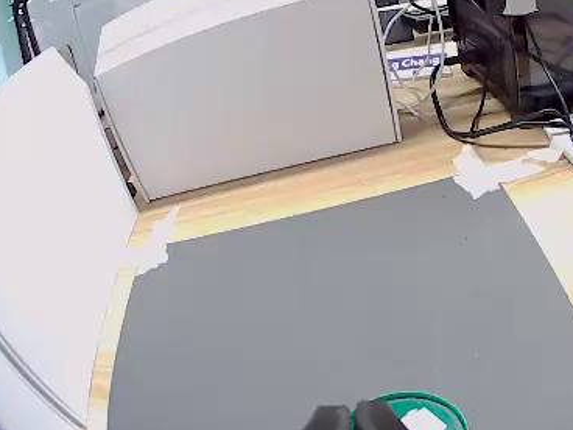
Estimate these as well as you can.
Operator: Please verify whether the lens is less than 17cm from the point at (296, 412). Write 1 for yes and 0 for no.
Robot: 0
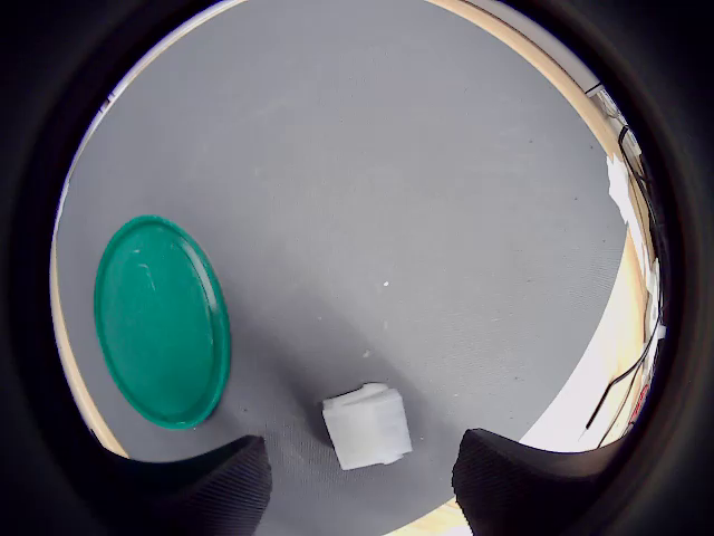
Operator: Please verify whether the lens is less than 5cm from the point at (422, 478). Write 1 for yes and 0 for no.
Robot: 0
